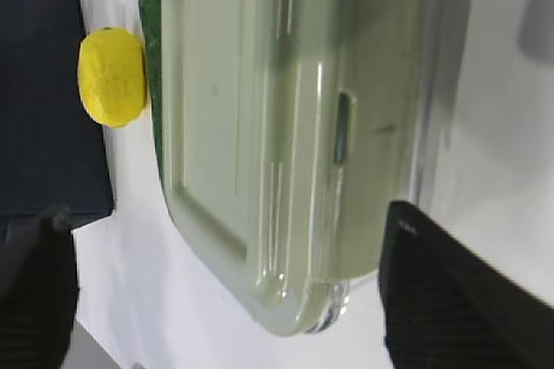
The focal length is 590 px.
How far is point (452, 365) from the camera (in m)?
0.086
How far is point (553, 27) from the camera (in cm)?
14.4
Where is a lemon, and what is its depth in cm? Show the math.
Location: (111, 66)
Endpoints: (112, 29), (112, 126)
Size in pixels = 126 − 29 = 97 px
Actual size ≈ 6.5 cm
Distance = focal length × actual size ÷ size in pixels = 590 × 6.5 ÷ 97 = 39.5 cm
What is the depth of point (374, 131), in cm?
15.0
